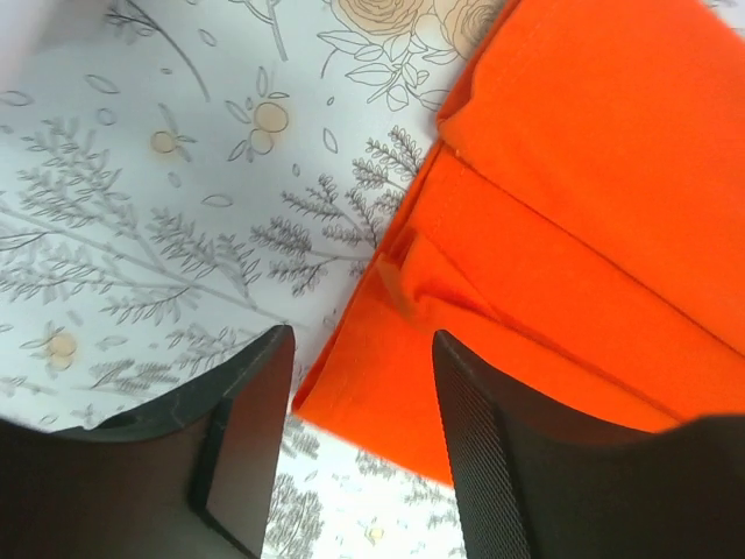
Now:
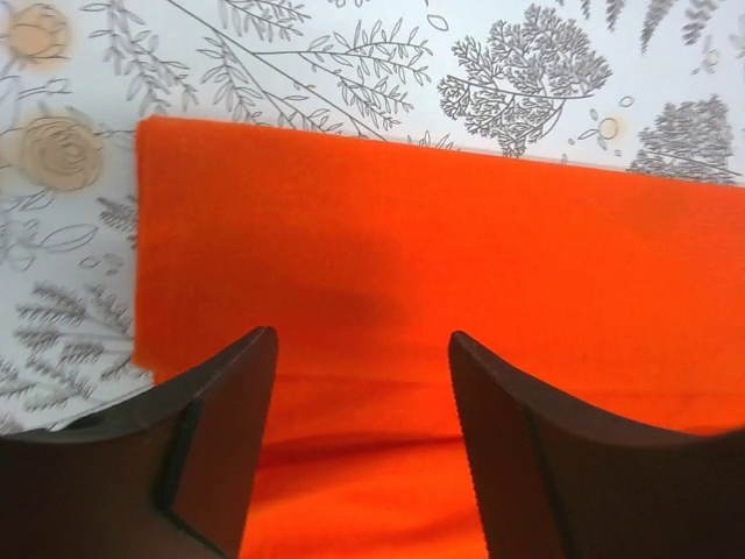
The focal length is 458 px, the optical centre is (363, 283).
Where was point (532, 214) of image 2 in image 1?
out of view
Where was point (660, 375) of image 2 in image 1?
out of view
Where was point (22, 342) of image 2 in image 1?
[354, 173]
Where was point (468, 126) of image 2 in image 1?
out of view
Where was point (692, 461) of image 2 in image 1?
on the gripper
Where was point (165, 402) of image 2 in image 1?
on the gripper
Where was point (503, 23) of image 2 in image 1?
out of view
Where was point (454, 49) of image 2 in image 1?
out of view
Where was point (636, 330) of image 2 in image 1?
out of view
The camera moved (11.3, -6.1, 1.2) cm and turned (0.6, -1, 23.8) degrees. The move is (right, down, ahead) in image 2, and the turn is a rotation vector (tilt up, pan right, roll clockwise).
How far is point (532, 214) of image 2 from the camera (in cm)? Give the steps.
Same point in image 1: out of view, so can't triangulate
Depth by eye ≈ 19.3 cm
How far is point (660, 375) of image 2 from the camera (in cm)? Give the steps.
Same point in image 1: out of view, so can't triangulate
Depth by eye ≈ 22.0 cm
